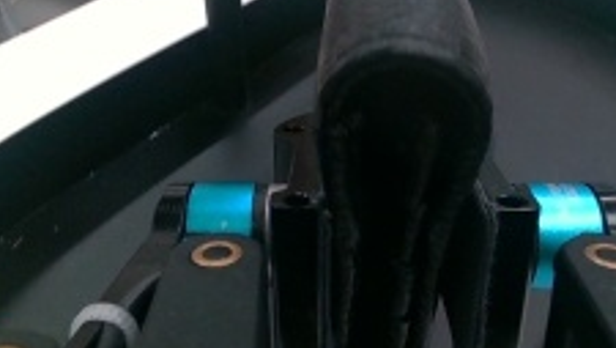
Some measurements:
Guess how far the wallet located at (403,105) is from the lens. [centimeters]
6.9cm.
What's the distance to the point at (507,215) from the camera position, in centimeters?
7.8cm.
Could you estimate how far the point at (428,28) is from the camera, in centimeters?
6.6cm.
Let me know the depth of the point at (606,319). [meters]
0.061m.
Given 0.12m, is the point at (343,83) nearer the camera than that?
Yes.
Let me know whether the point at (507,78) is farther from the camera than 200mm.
Yes.
